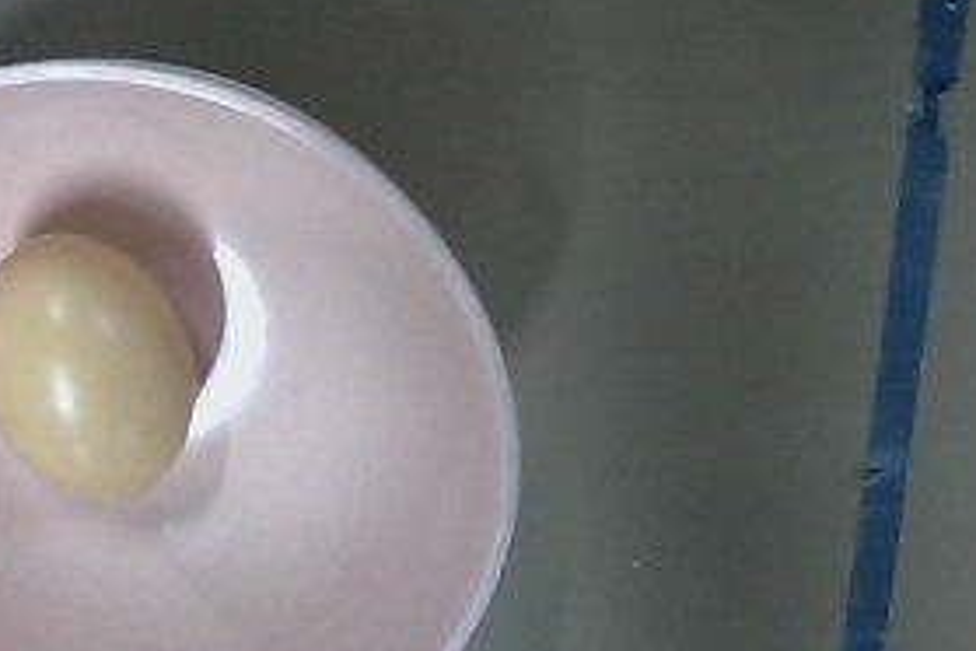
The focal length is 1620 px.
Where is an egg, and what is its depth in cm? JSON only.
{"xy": [85, 369], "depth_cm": 32.2}
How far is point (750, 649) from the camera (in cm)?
38.7
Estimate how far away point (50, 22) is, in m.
0.340
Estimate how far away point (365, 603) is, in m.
0.326
